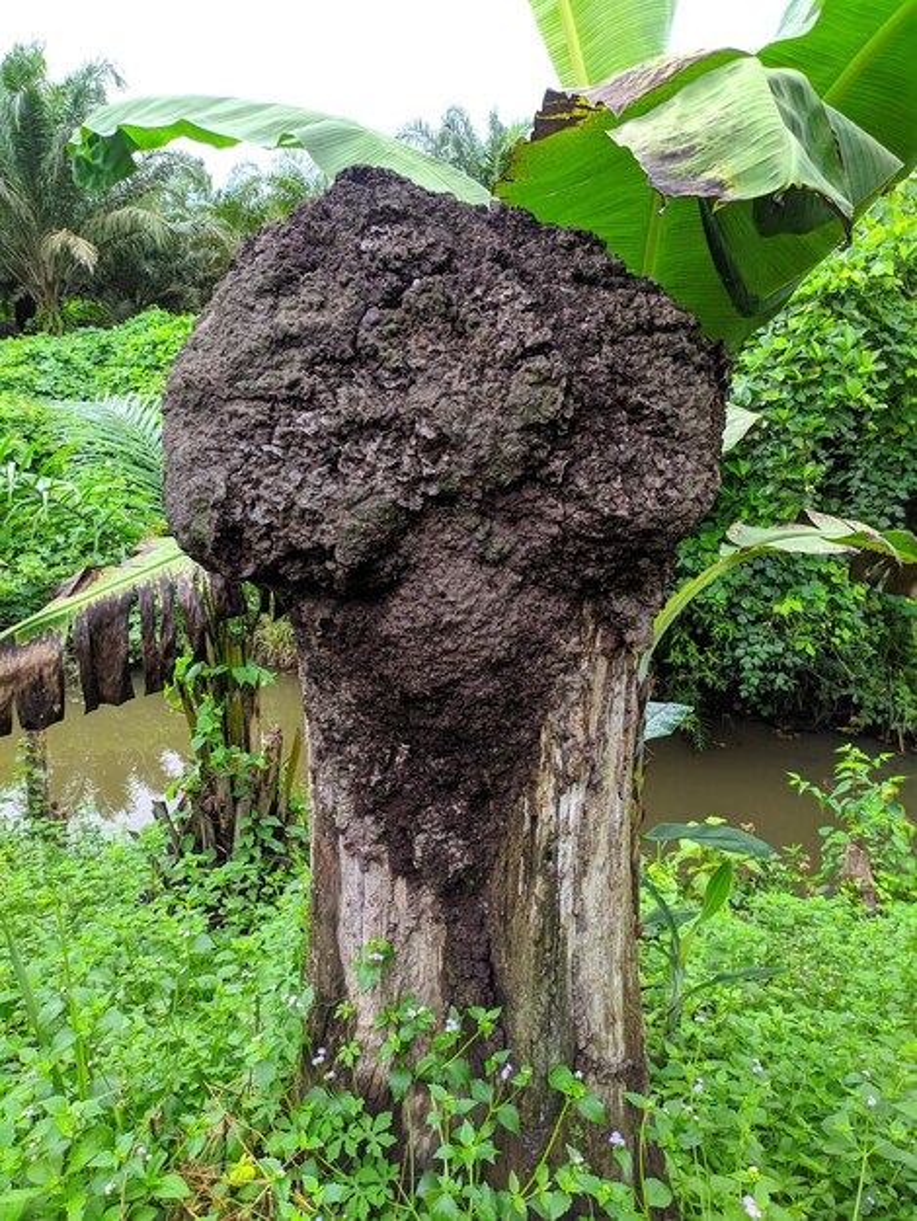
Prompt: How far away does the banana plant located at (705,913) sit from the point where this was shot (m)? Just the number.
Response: 1.65

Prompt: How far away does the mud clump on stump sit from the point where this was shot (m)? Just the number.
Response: 1.22

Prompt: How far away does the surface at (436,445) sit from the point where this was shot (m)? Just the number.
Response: 1.19

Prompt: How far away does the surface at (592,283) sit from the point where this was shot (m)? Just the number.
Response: 1.24

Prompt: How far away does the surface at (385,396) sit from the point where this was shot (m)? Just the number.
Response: 1.19

